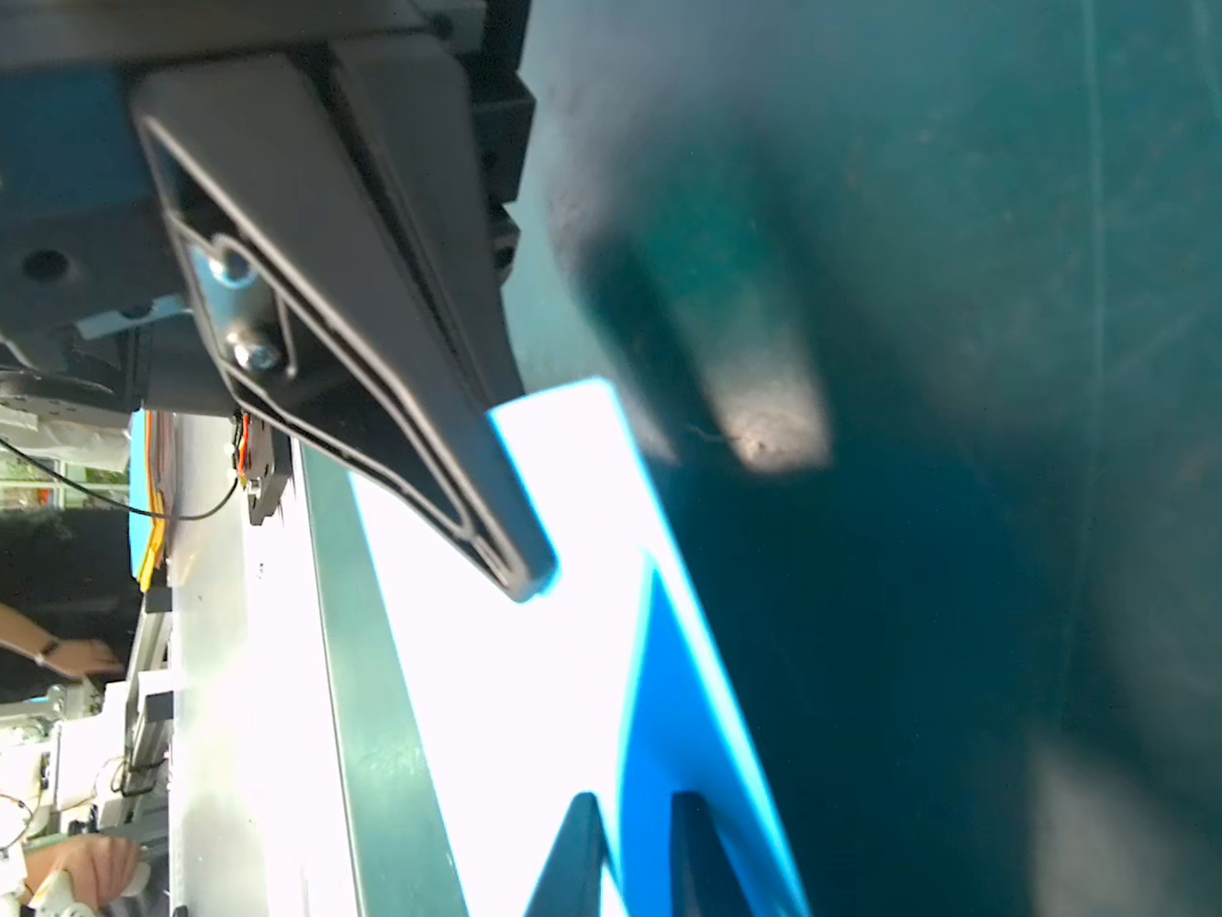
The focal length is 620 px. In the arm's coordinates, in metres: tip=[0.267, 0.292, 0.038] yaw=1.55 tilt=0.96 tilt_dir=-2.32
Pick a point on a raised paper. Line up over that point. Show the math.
Raised paper: pixel (683, 690)
Where the gripper would land: (623, 844)
Offset right in the image: about 0.010 m
Offset up in the image: about 0.023 m
Image right, in the arm's axes = (cos(yaw), sin(yaw)) = (cos(1.55), sin(1.55)) = (0.021, 1.000)
Image up, in the arm's axes = (-sin(yaw), cos(yaw)) = (-1.000, 0.021)
Move = offset right * image right + offset up * image up = 0.010 * (0.021, 1.000) + 0.023 * (-1.000, 0.021) = (-0.023, 0.010) m
New position = tip + move = (0.267, 0.292) + (-0.023, 0.010) = (0.244, 0.302) m
Distance to move = sqrt((-0.023)^2 + 0.010^2) = 0.025 m
Lined up already (within 0.02 m)? 0.025 >= 0.02, so no
